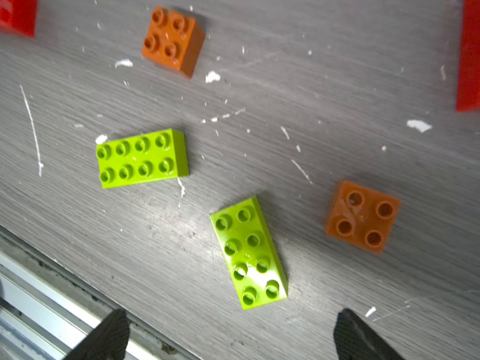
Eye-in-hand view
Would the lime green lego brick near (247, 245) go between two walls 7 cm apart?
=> yes
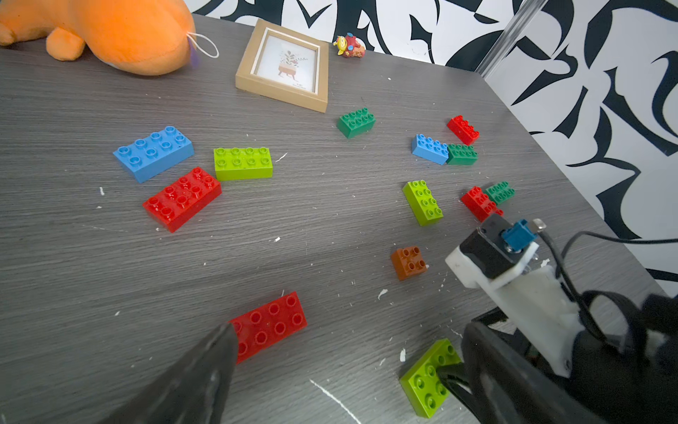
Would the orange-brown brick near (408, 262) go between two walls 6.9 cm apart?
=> yes
